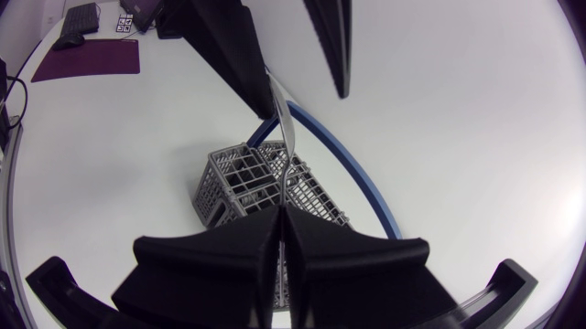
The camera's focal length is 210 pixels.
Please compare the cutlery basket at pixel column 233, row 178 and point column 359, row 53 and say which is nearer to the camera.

The cutlery basket at pixel column 233, row 178

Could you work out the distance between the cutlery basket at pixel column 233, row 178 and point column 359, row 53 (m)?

0.616 m

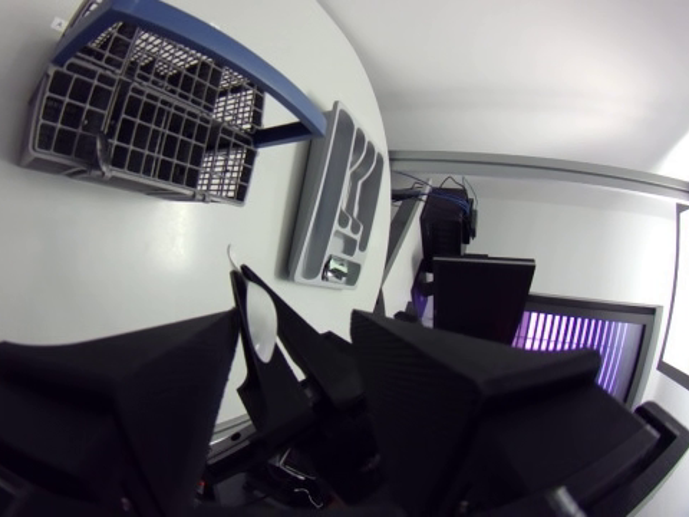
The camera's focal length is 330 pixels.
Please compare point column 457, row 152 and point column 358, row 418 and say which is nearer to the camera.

Point column 358, row 418

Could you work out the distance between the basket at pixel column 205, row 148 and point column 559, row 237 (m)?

2.325 m

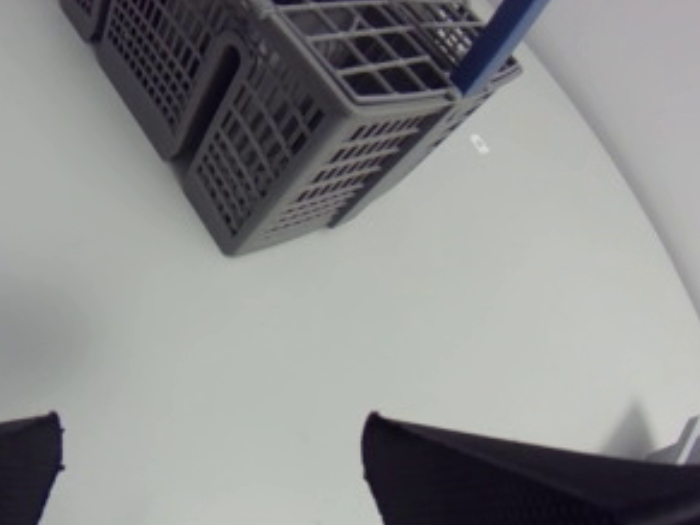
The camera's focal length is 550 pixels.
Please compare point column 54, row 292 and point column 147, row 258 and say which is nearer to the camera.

Point column 54, row 292

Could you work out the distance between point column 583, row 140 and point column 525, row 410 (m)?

0.373 m

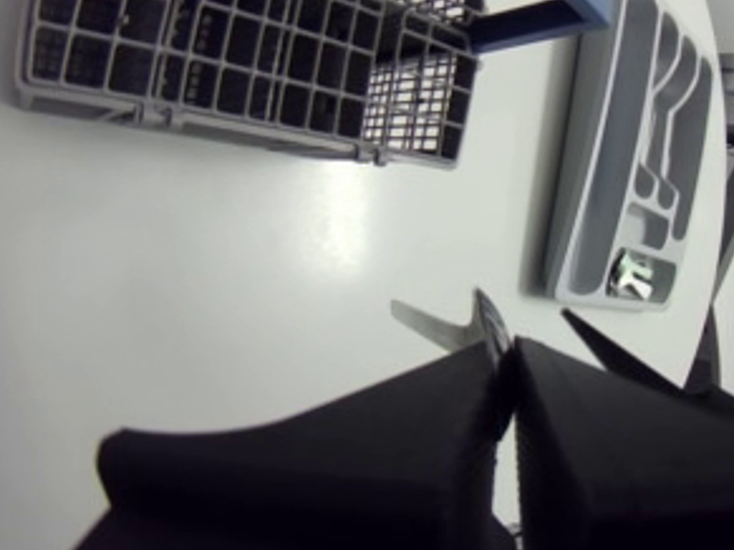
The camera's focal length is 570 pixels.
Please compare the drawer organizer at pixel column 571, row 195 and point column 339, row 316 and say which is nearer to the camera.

Point column 339, row 316

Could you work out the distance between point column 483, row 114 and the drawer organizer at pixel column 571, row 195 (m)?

0.130 m

